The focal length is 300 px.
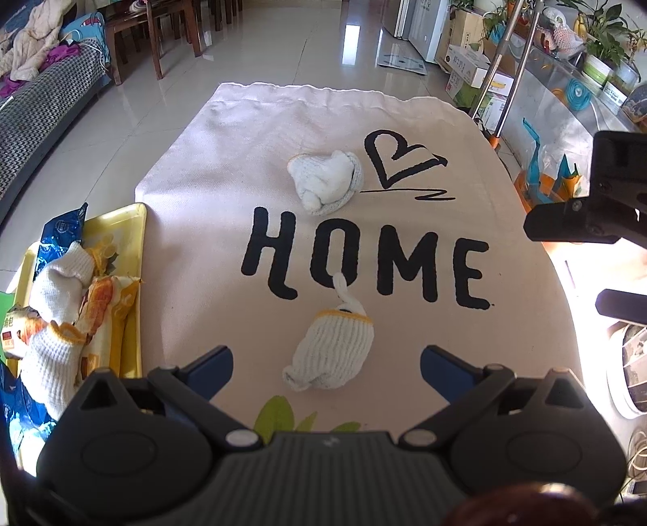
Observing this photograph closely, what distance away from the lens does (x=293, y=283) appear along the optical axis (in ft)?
0.942

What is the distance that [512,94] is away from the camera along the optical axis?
20.13 inches

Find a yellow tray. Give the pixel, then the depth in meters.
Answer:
(133, 226), 0.298 meters

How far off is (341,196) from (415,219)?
0.084 meters

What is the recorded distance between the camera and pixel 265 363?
247mm

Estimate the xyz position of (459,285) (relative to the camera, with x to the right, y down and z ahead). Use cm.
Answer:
(13.6, 0.7, 29.9)

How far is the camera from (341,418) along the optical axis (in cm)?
22.9

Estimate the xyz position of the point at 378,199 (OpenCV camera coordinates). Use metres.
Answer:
(0.050, -0.086, 0.315)

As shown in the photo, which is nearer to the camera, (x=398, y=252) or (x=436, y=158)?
(x=398, y=252)

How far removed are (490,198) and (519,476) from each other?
1.203 feet

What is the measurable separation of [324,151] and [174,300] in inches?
9.58

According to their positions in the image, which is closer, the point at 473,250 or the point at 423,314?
the point at 423,314

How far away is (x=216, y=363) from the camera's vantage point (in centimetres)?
11.7

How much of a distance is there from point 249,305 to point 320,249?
92mm

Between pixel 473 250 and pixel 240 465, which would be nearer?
pixel 240 465

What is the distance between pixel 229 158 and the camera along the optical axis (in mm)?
335

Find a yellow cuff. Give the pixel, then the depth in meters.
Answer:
[345, 319], 0.226 meters

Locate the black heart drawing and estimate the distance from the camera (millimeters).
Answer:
(398,159), 341 millimeters

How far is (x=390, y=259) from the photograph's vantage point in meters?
0.308

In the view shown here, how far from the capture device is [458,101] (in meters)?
1.036
